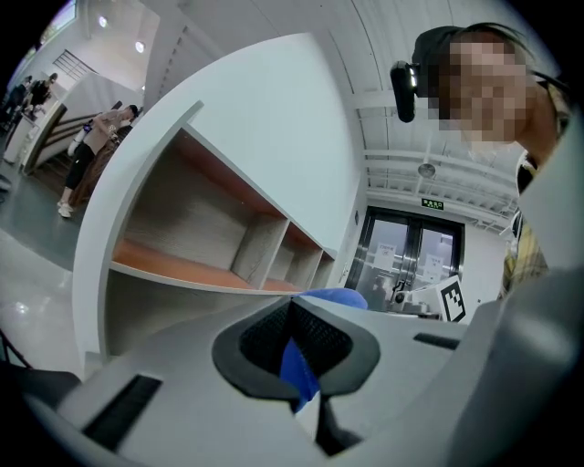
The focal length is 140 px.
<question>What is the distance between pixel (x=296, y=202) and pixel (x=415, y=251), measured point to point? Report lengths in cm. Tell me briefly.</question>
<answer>Pixel (x=296, y=202) and pixel (x=415, y=251) are 259.2 centimeters apart.</answer>
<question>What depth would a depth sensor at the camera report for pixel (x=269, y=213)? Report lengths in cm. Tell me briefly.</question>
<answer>Pixel (x=269, y=213) sits 39.1 centimeters from the camera.</answer>
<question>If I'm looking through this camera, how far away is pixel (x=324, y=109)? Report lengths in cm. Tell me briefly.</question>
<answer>The scene depth at pixel (x=324, y=109) is 63.3 centimeters.</answer>
